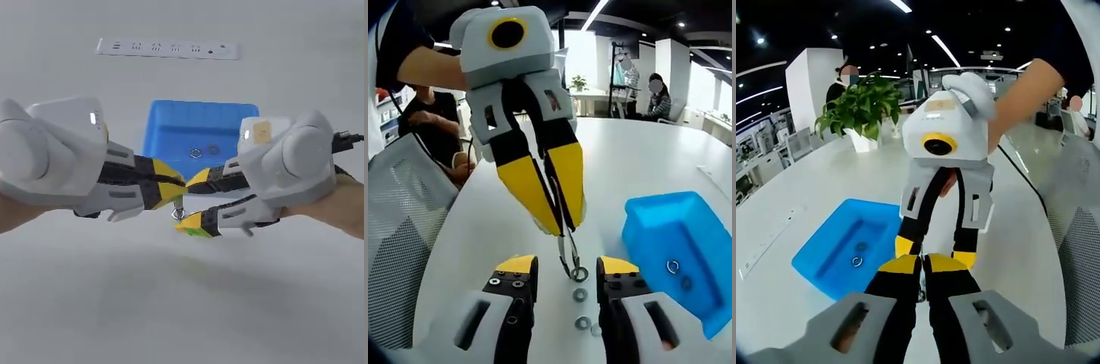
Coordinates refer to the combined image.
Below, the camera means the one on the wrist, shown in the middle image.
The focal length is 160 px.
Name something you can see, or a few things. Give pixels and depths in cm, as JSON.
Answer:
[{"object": "washer", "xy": [580, 273], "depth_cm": 14.6}]

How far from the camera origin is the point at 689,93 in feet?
7.927

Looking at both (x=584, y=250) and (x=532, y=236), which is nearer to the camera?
(x=584, y=250)

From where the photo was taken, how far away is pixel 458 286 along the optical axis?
0.133m

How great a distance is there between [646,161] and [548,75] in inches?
12.43

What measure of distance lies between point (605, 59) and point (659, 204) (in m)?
4.152

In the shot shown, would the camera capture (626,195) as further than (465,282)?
Yes

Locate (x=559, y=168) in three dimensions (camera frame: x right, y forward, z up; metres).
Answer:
(0.005, 0.091, 0.008)

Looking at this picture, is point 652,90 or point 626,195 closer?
point 626,195

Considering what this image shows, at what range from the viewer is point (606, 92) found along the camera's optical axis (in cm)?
206.2

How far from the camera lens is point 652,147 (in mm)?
389

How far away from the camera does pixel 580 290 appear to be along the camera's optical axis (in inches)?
5.15

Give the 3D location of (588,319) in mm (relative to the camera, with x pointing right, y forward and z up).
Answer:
(31, 103, -126)

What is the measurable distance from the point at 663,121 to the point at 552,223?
2.135 m

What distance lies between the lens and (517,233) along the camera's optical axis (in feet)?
0.647

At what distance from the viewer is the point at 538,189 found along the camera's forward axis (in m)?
0.086

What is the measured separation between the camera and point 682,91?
7.903 ft

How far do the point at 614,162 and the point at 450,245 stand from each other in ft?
1.122
